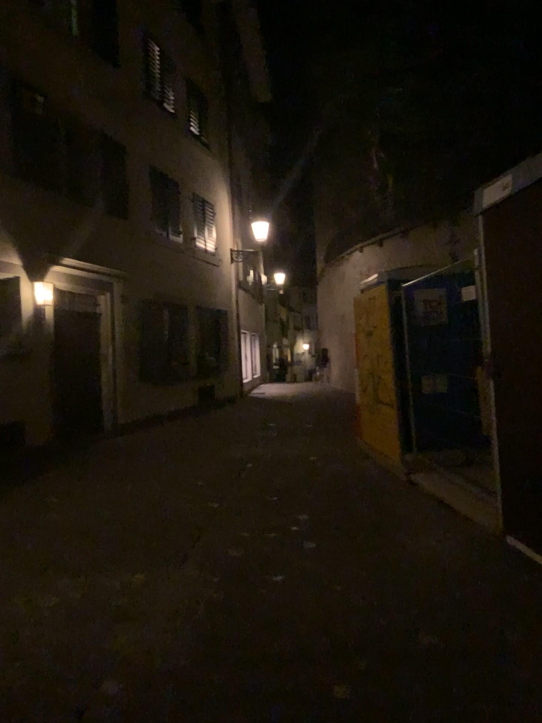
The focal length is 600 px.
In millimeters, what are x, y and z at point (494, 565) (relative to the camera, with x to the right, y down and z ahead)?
(1452, 1367, 3912)

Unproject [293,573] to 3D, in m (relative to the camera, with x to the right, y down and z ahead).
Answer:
(0.16, 1.46, 4.02)

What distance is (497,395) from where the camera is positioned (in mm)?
4062

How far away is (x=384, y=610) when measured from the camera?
3.37m

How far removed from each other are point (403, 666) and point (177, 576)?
5.88 ft

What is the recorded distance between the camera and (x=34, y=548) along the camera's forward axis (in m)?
4.62

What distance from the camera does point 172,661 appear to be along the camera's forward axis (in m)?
3.01

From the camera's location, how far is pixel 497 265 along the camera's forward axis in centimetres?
387

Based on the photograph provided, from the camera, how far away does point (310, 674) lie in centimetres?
279

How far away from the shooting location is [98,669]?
2.98 meters

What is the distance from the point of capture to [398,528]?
16.0ft

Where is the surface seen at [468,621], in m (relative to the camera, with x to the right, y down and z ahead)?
(1.04, 1.40, 3.17)

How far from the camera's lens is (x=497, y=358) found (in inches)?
158

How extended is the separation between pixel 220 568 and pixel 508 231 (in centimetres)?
294
